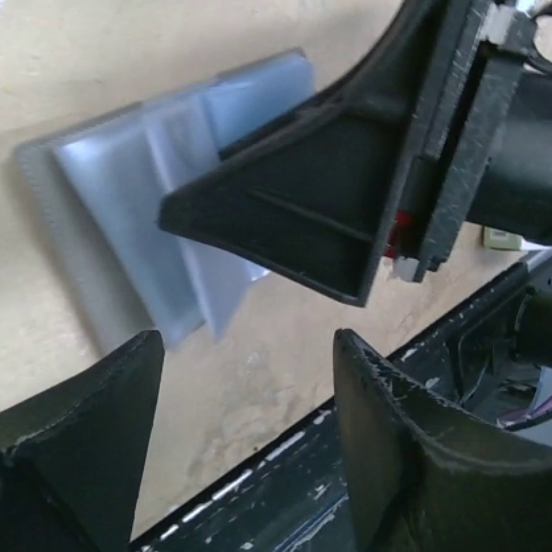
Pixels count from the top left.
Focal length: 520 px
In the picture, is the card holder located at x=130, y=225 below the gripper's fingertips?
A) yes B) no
B)
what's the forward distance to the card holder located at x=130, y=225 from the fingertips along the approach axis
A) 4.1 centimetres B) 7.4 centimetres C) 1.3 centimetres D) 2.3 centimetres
B)
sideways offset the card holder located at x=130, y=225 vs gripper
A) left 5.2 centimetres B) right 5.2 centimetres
A)
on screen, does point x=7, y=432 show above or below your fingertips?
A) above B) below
B)
